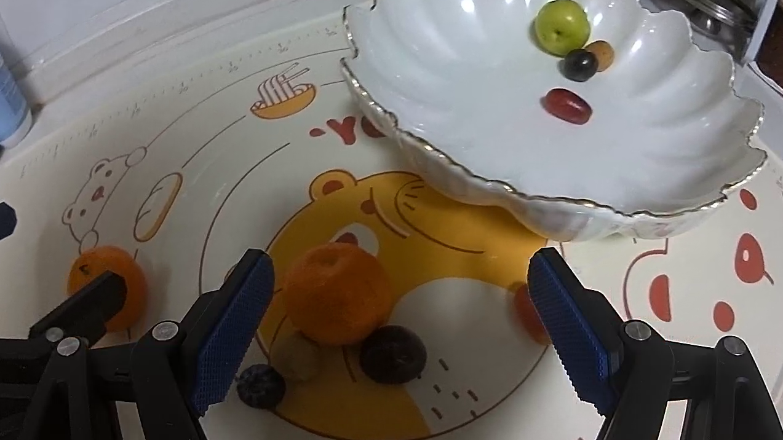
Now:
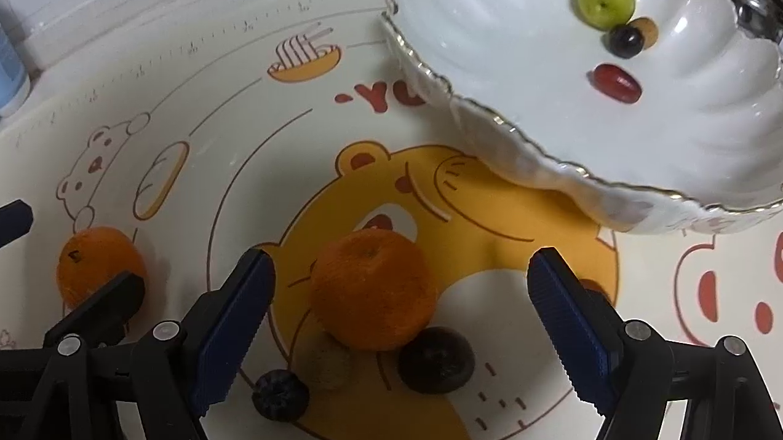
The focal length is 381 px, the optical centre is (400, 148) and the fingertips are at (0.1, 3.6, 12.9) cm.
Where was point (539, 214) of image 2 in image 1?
[489, 228]
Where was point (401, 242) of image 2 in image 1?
[357, 252]
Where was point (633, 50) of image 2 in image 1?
[587, 73]
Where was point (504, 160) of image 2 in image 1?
[440, 181]
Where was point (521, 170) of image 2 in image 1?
[456, 189]
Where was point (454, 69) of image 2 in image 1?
[413, 103]
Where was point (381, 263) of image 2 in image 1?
[339, 270]
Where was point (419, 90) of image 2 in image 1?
[376, 124]
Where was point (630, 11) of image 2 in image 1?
[585, 36]
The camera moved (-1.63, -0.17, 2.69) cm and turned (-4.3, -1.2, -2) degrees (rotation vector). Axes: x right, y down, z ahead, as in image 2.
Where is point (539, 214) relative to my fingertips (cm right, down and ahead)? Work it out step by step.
Same point in image 1: (489, 228)
Lens distortion: too large to triangulate
Estimated depth ≈ 17.4 cm
Right of the camera ≈ 6.7 cm
Down from the camera ≈ 3.2 cm
Offset = (right, down, depth) − fingertips = (6.7, 3.2, 17.4) − (0.1, 3.6, 12.9) = (6.6, -0.4, 4.5) cm
Between the fingers? no
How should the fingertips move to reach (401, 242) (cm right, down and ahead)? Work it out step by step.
Same point in image 1: (357, 252)
Lens distortion: small
With the camera's turn undone = (357, 252) rotated by (4.3, 1.2, 2) degrees = (363, 220)
Disparity in x = 363 − 401 = -38 px
Pixels from centre = 363 − 400 = -37 px
Depth = (focal length × move right − pixels from centre × move ahead) ÷ disparity = (381 × (-1.63) − (-37) × 2.69) ÷ (-38) = (-621.03 − (-99.53)) ÷ (-38) = -521.5 ÷ (-38) = 13.7 cm
Right of the camera = (x − centre x) × depth ÷ focal length = (401 − 400) × 13.7 ÷ 381 = 0.0 cm
Down from the camera = (y − centre y) × depth ÷ focal length = (242 − 148) × 13.7 ÷ 381 = 3.4 cm
Offset = (right, down, depth) − fingertips = (0.0, 3.4, 13.7) − (0.1, 3.6, 12.9) = (-0.1, -0.2, 0.8) cm
Between the fingers? maybe
